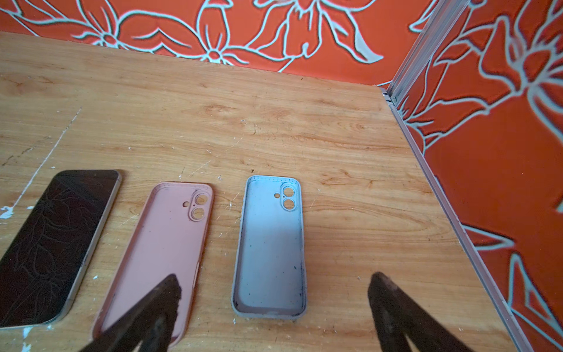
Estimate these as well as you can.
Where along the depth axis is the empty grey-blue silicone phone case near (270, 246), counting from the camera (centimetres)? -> The empty grey-blue silicone phone case near (270, 246) sits about 22.3 cm away.
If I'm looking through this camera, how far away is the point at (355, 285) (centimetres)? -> It's roughly 21.5 cm from the lens.
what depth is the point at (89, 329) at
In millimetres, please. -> Roughly 167 mm.
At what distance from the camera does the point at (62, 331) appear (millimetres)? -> Roughly 164 mm from the viewpoint.
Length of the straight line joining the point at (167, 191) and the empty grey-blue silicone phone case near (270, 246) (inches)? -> It's about 5.6 in.
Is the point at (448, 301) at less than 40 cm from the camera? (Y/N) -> Y
